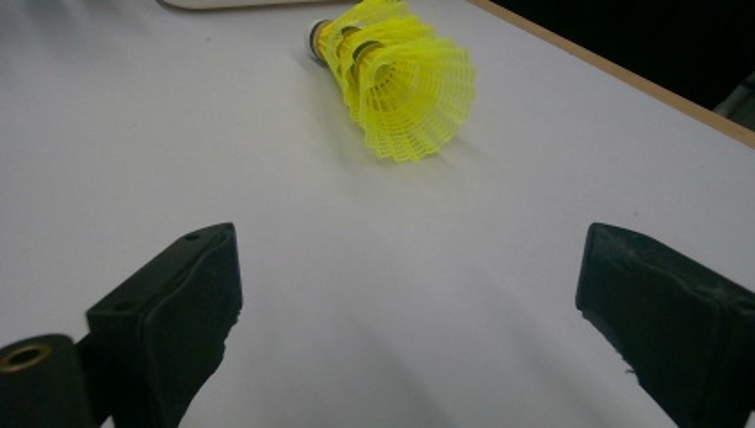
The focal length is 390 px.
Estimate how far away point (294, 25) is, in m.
0.316
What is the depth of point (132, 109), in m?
0.208
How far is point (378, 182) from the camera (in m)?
0.197
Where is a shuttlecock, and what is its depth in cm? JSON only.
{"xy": [401, 75], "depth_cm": 22.3}
